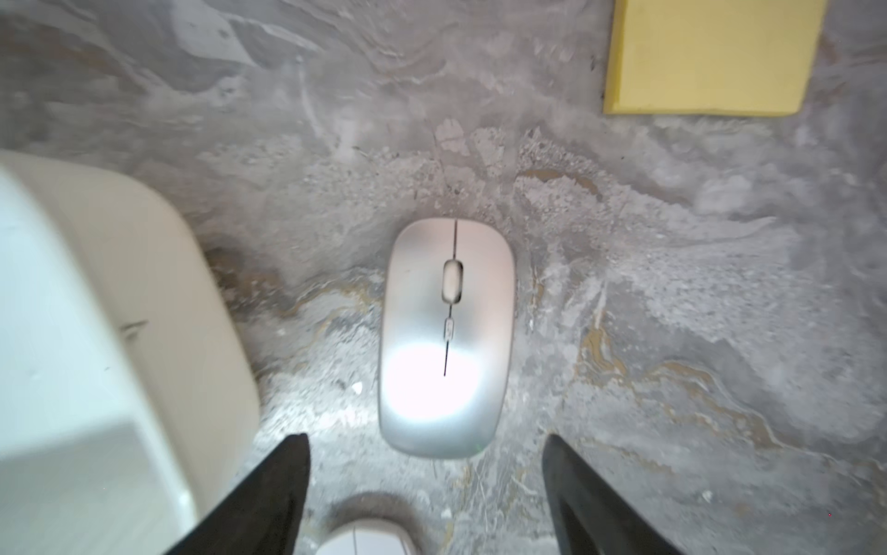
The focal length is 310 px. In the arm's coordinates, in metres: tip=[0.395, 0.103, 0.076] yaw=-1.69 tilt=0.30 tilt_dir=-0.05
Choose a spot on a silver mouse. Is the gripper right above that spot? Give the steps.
Silver mouse: at (448, 336)
Spot straight below the gripper: (429, 377)
Offset right in the image ≈ 0.008 m
Offset up in the image ≈ 0.018 m
Image right, in the arm's axes = (cos(yaw), sin(yaw)) = (cos(-1.69), sin(-1.69)) = (-0.119, -0.993)
Image up, in the arm's axes = (-sin(yaw), cos(yaw)) = (0.993, -0.119)
Move = offset right × image right + offset up × image up = 0.008 × (-0.119, -0.993) + 0.018 × (0.993, -0.119) = (0.017, -0.010) m
New position = tip + move = (0.395, 0.103) + (0.017, -0.010) = (0.412, 0.093) m
Length of the move = √(0.017² + (-0.010)²) = 0.01972 m
Lined up (within 0.02 m)? 0.01972 < 0.02, so yes
